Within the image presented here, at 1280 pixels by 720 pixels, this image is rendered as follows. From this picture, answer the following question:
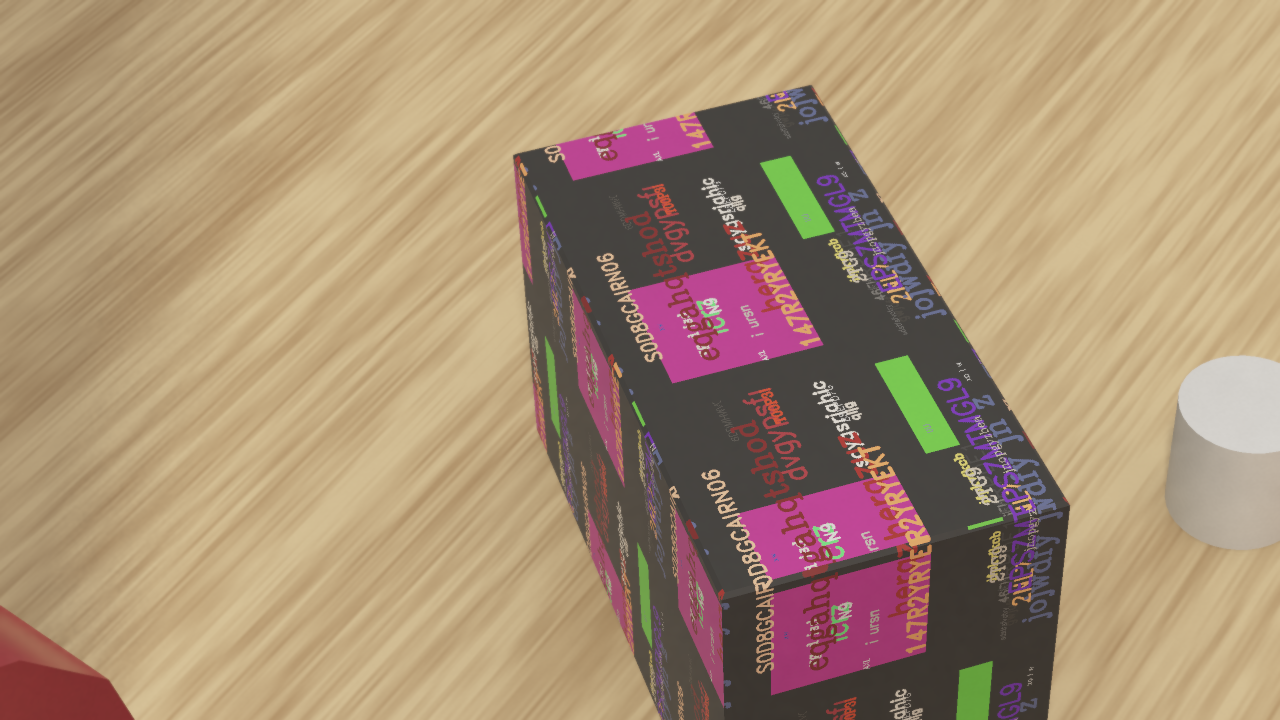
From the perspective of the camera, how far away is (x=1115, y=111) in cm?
65.8

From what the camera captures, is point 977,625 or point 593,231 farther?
point 593,231

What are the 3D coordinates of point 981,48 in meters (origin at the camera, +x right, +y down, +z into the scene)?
(0.085, -0.077, 0.678)

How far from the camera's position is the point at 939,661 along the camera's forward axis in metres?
0.478

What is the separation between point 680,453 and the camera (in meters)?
0.472

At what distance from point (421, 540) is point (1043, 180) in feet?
0.583

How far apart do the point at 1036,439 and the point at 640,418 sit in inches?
5.17

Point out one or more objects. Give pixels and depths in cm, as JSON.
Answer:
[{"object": "cap", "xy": [1227, 454], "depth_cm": 53.7}]

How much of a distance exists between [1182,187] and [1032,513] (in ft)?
0.652

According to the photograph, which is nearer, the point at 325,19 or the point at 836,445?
the point at 836,445

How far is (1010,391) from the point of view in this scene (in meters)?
0.590

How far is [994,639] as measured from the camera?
479 millimetres

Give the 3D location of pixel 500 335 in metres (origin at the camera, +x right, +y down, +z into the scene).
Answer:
(-0.031, -0.005, 0.609)

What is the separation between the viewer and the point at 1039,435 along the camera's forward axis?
0.580 metres

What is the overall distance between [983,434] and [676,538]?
56 mm

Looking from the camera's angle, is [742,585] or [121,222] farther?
[121,222]

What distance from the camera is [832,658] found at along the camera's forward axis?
0.468 metres

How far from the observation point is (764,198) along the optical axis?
0.520 metres
